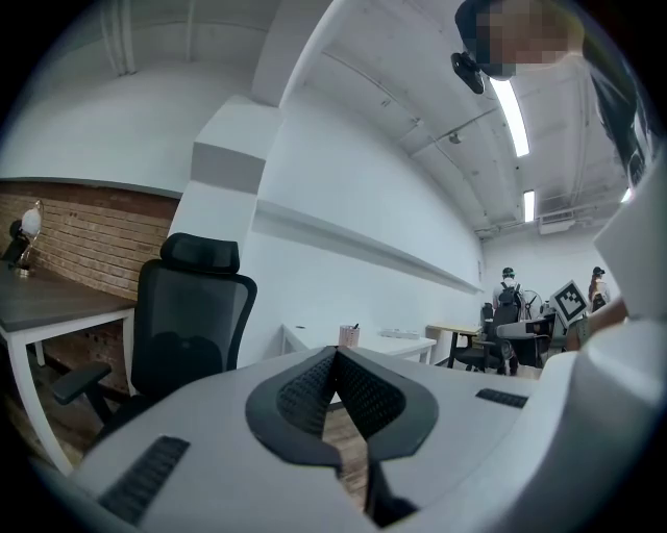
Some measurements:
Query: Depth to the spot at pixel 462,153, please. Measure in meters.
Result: 1.65 meters
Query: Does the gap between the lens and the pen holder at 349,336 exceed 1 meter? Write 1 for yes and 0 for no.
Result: 0
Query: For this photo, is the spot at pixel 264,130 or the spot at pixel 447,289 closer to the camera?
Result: The spot at pixel 264,130
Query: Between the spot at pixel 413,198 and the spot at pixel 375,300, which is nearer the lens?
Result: The spot at pixel 375,300
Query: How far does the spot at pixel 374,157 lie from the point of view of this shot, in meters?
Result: 1.46 meters
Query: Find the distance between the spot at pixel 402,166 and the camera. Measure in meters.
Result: 1.75 meters
